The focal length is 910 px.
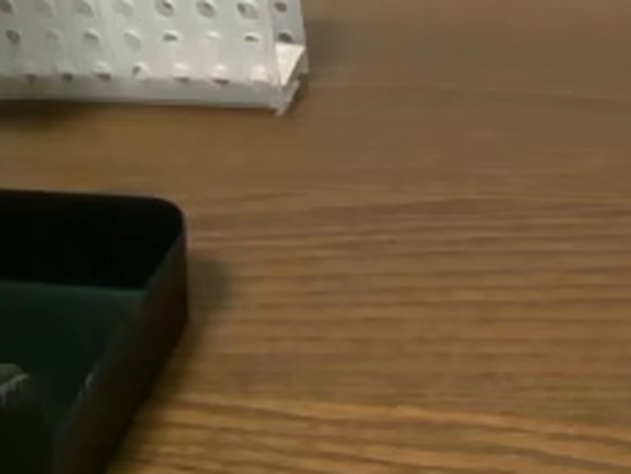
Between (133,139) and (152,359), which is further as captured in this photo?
(133,139)

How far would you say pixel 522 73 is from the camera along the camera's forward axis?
1.632 ft

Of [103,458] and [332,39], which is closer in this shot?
[103,458]

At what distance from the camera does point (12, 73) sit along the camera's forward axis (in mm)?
527

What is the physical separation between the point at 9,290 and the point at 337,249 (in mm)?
133

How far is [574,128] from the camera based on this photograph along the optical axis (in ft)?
1.461

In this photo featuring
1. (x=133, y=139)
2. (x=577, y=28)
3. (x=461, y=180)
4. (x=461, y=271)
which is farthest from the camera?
(x=577, y=28)

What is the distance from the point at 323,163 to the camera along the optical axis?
0.450 meters

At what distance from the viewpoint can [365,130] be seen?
1.535ft

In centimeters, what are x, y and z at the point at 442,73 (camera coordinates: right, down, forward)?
(7.3, -9.4, 50.8)

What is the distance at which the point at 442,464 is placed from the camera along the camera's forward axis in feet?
0.985

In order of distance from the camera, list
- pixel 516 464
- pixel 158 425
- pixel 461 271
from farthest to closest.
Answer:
1. pixel 461 271
2. pixel 158 425
3. pixel 516 464

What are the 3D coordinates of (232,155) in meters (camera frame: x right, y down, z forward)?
(-0.039, -0.042, 0.467)

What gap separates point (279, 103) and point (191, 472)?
0.751 ft

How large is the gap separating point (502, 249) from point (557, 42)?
0.195 m

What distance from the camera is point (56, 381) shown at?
35.5cm

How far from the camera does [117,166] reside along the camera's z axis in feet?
1.544

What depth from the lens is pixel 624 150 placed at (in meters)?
0.425

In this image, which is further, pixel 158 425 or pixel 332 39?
pixel 332 39

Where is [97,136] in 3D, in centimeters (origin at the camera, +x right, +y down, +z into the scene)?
(-11.1, -5.4, 49.8)

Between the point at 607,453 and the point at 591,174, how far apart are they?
0.162 meters

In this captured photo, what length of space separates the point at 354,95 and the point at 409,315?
0.180 m

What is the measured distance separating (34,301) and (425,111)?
0.209 meters
